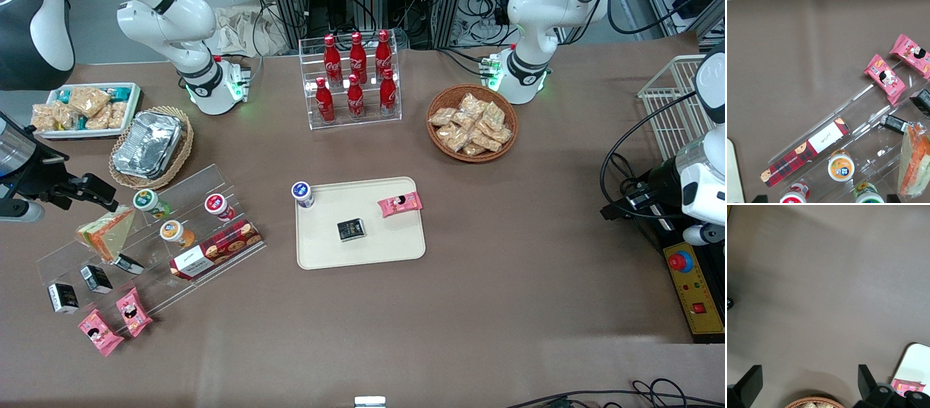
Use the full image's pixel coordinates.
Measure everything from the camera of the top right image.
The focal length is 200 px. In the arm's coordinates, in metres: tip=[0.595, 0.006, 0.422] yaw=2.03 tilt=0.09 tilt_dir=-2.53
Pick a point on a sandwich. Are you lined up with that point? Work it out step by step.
Sandwich: at (919, 164)
Spot straight below the gripper: (842, 139)
Error right in the image: about 0.138 m
Error up in the image: about -0.021 m
Image right, in the arm's axes = (cos(yaw), sin(yaw)) = (cos(2.03), sin(2.03)) = (-0.443, 0.896)
Image up, in the arm's axes = (-sin(yaw), cos(yaw)) = (-0.896, -0.443)
Move = error right * image right + error up * image up = 0.138 * (-0.443, 0.896) + (-0.021) * (-0.896, -0.443) = (-0.042, 0.133) m
New position = tip + move = (0.595, 0.006) + (-0.042, 0.133) = (0.553, 0.139) m
Distance to move = sqrt((-0.042)^2 + 0.133^2) = 0.139 m
Lined up (within 0.02 m)? 0.139 >= 0.02, so no
